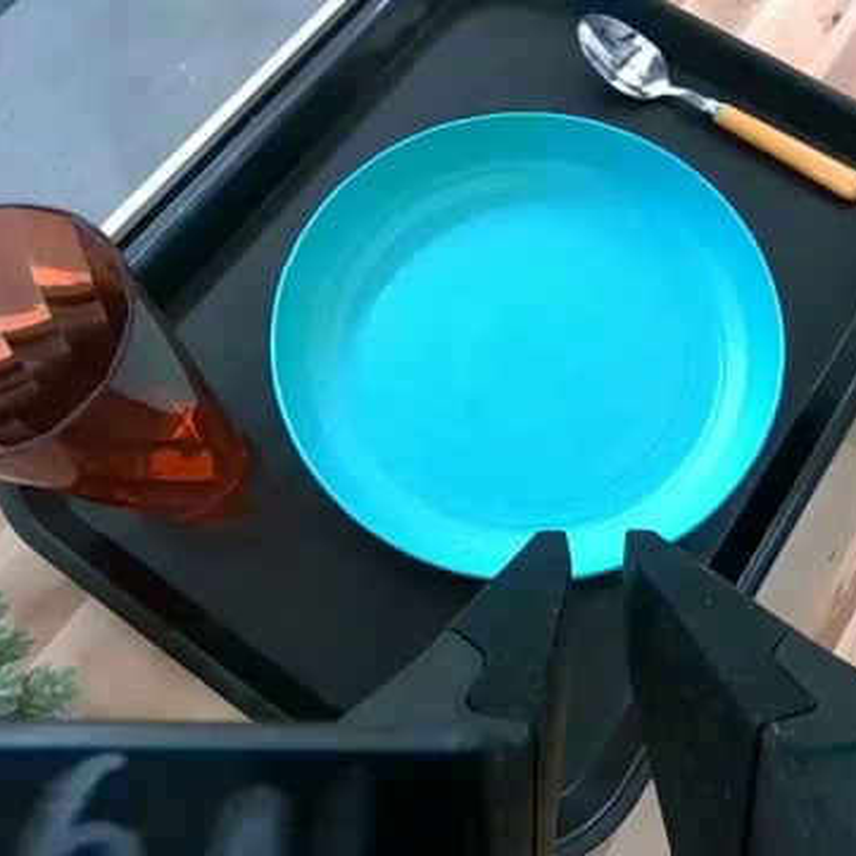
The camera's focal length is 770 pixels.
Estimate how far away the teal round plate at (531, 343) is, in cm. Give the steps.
True size ≈ 25.1 cm
Edges: (272, 345), (783, 345)
Size in the image = 783 - 272 = 511 px
Distance = focal length × true size / size in the image = 770 × 25.1 / 511 = 37.8 cm
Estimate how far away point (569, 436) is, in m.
0.394
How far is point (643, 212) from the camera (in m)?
0.429
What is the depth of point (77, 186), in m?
1.454
